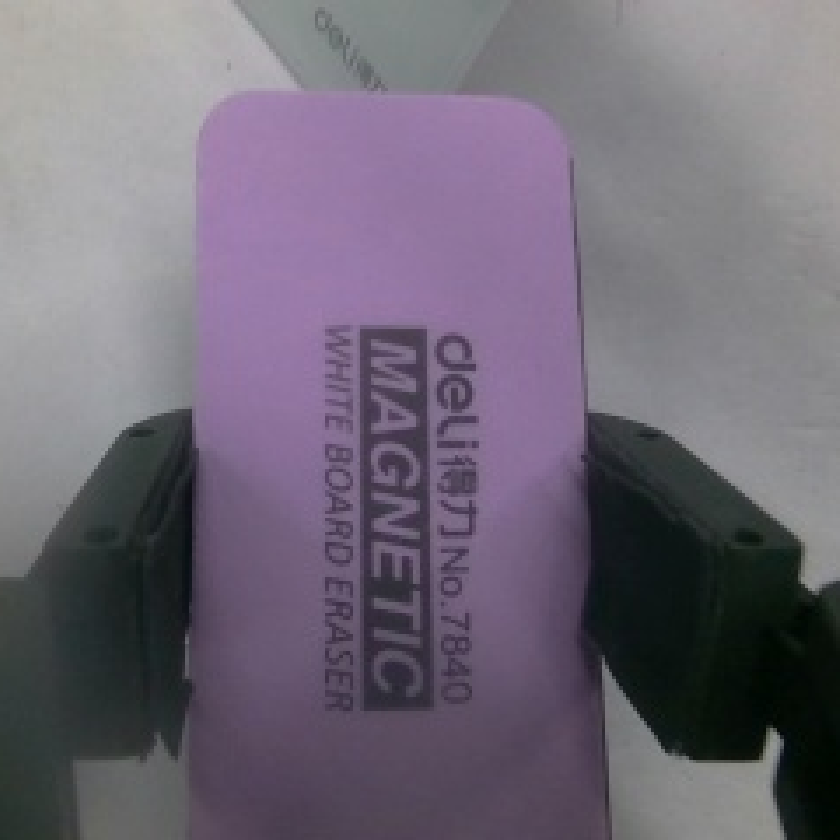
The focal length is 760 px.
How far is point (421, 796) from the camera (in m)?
0.081
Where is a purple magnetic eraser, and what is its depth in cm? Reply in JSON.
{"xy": [397, 701], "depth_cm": 8.1}
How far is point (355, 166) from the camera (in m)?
0.087
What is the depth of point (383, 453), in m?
0.083
